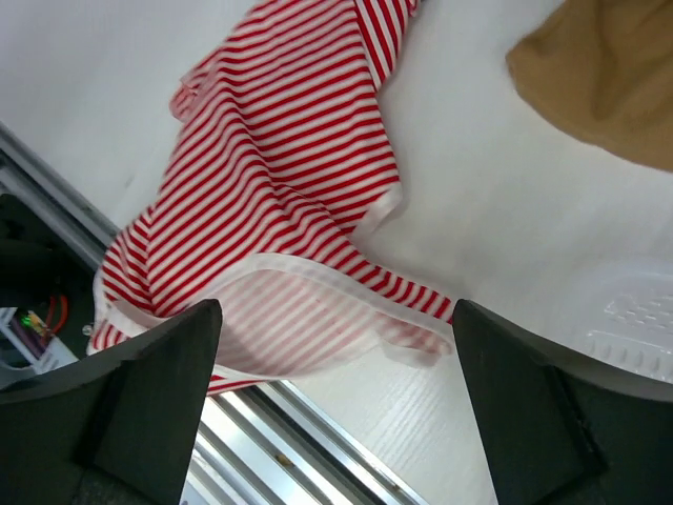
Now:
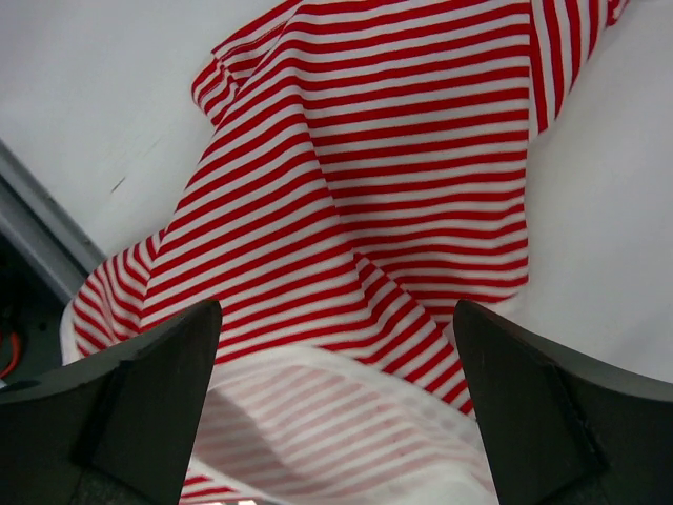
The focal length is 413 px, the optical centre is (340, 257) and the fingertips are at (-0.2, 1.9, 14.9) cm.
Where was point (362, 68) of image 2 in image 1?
[267, 67]
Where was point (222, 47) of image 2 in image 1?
[187, 76]
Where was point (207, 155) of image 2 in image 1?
[179, 148]
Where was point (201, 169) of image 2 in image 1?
[174, 160]
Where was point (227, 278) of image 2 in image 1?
[201, 229]
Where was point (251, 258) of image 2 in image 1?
[215, 211]
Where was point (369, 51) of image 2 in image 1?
[270, 56]
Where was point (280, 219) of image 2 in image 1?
[228, 179]
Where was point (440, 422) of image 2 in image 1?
[356, 295]
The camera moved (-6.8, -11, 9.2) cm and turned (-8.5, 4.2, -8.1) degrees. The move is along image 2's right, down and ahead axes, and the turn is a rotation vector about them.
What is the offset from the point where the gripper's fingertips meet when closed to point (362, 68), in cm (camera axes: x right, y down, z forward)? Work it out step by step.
In image 1: (267, 67)
Lens distortion: small
With the camera's turn undone = (267, 67) rotated by (8.5, -4.2, 8.1) degrees = (263, -29)
Shift in x = 263 - 362 = -99 px
Pixels from centre = 263 - 340 = -77 px
Depth = (focal length * move right - pixels from centre * move ahead) / shift = (413 * (-6.8) - (-77) * 9.2) / (-99) = (-2808.4 - (-708.4)) / (-99) = -2100 / (-99) = 21.2 cm
Right of the camera = (x - centre x) * depth / focal length = (362 - 340) * 21.2 / 413 = 1.1 cm
Down from the camera = (y - centre y) * depth / focal length = (68 - 257) * 21.2 / 413 = -9.7 cm
From the fingertips = (right, down, depth) - fingertips = (1.1, -9.7, 21.2) - (-0.2, 1.9, 14.9) = (1.3, -11.6, 6.3) cm
Is that point where the fingertips would close? no
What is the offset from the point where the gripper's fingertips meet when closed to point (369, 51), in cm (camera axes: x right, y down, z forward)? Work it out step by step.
In image 1: (270, 56)
Lens distortion: small
With the camera's turn undone = (270, 56) rotated by (8.5, -4.2, 8.1) degrees = (267, -41)
Shift in x = 267 - 369 = -102 px
Pixels from centre = 267 - 340 = -73 px
Depth = (focal length * move right - pixels from centre * move ahead) / shift = (413 * (-6.8) - (-73) * 9.2) / (-102) = (-2808.4 - (-671.6)) / (-102) = -2136.8 / (-102) = 20.9 cm
Right of the camera = (x - centre x) * depth / focal length = (369 - 340) * 20.9 / 413 = 1.5 cm
Down from the camera = (y - centre y) * depth / focal length = (51 - 257) * 20.9 / 413 = -10.4 cm
From the fingertips = (right, down, depth) - fingertips = (1.5, -10.4, 20.9) - (-0.2, 1.9, 14.9) = (1.7, -12.3, 6.0) cm
Is that point where the fingertips would close? no
